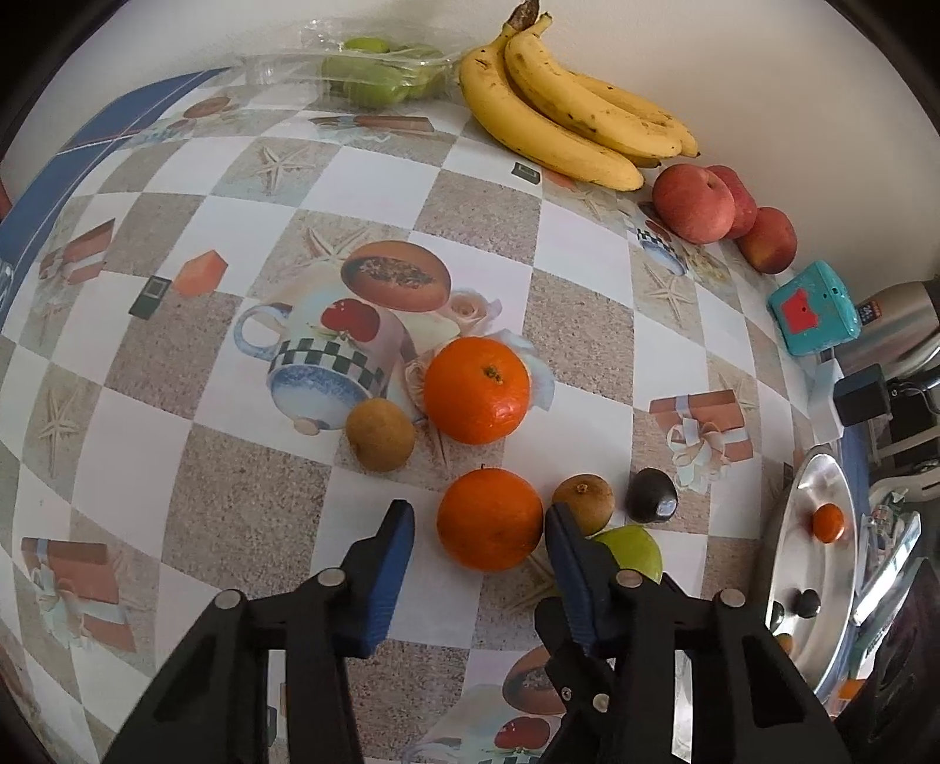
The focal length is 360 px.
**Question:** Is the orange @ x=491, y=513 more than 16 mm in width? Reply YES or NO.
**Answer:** YES

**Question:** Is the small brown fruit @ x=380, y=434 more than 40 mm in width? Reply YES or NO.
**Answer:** NO

